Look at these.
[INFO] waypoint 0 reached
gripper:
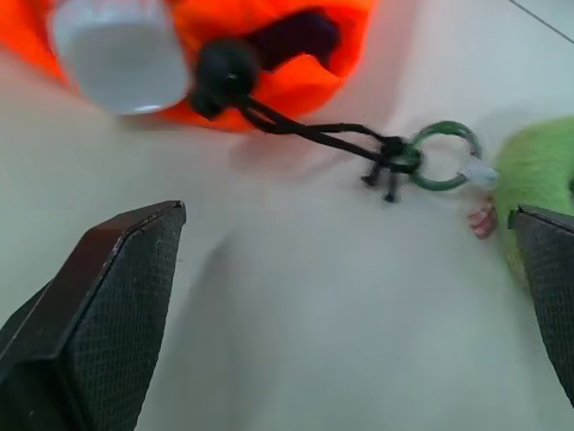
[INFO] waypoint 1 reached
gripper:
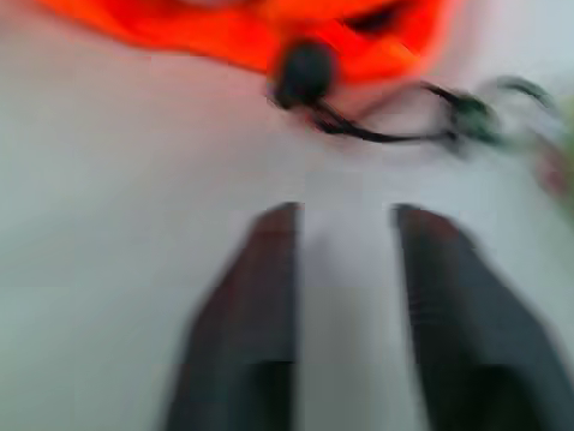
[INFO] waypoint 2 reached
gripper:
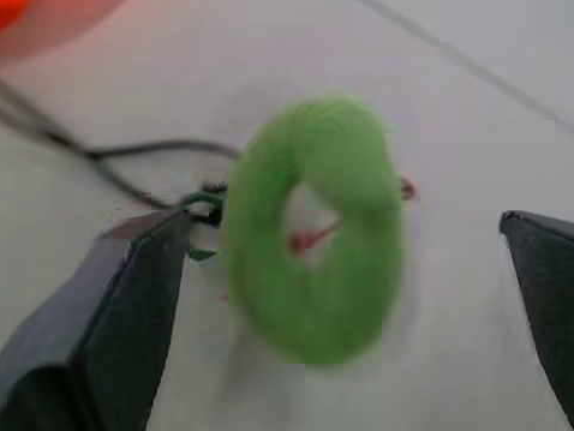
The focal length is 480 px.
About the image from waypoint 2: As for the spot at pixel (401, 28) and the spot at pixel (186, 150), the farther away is the spot at pixel (401, 28).
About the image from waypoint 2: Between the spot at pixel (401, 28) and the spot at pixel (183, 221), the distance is 19.7 centimetres.
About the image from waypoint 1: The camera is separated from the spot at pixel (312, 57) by 12.3 centimetres.
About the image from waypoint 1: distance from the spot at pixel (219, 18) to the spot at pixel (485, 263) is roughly 11.7 centimetres
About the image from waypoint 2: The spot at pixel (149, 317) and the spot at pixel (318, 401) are 6.5 centimetres apart.
